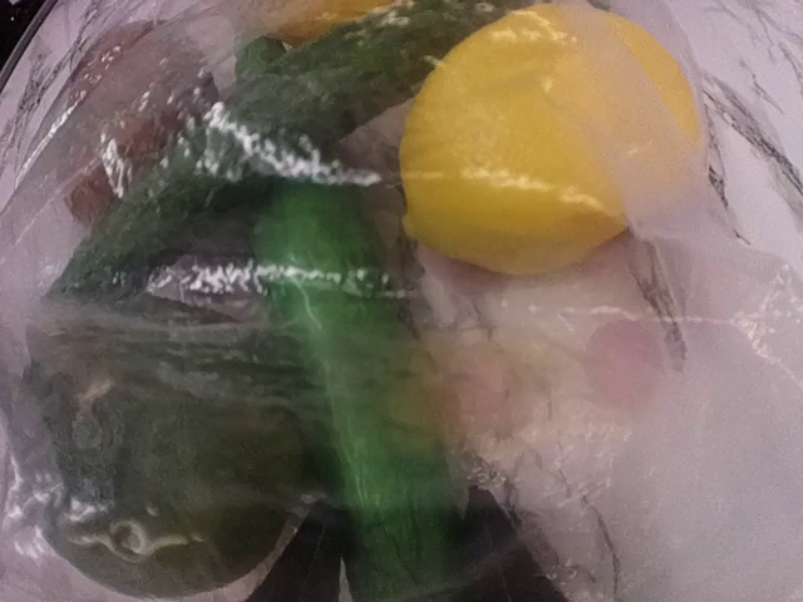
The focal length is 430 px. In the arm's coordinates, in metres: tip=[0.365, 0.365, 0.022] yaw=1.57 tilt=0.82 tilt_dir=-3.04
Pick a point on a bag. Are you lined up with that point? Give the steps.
Bag: pixel (703, 414)
Going straight down, the gripper lands at: (395, 517)
Gap right in the image ≈ 0.090 m
Gap up in the image ≈ 0.018 m
Image right, in the arm's axes = (cos(yaw), sin(yaw)) = (cos(1.57), sin(1.57)) = (0.001, 1.000)
Image up, in the arm's axes = (-sin(yaw), cos(yaw)) = (-1.000, 0.001)
Move = gap right × image right + gap up × image up = 0.090 × (0.001, 1.000) + 0.018 × (-1.000, 0.001) = (-0.018, 0.090) m
New position = tip + move = (0.365, 0.365) + (-0.018, 0.090) = (0.347, 0.455) m
Length of the move = √((-0.018)² + 0.090²) = 0.092 m
Lined up (within 0.02 m)? 0.092 ≥ 0.02, so no
